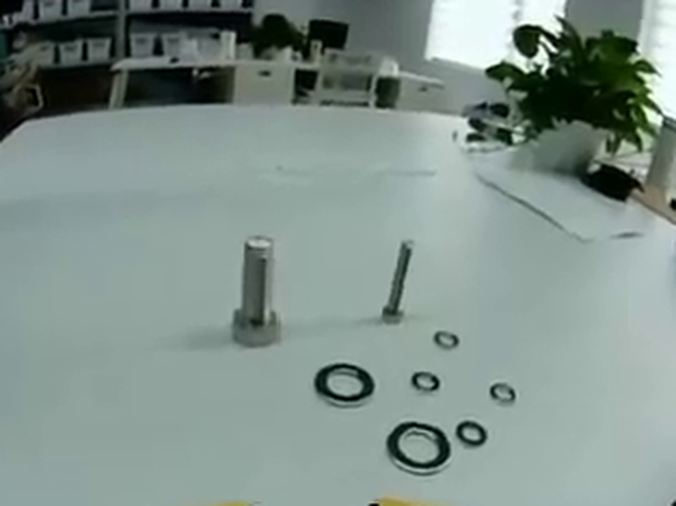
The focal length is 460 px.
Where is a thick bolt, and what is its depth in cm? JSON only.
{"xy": [258, 293], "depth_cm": 28.3}
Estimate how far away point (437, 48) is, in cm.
362.3
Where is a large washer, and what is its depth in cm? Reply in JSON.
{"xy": [344, 383], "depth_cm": 27.5}
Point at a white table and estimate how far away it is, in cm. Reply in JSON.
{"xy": [63, 318], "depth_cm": 30.1}
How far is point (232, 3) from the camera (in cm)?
428.6
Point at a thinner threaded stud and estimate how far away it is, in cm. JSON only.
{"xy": [398, 280], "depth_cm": 32.0}
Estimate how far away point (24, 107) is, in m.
3.320
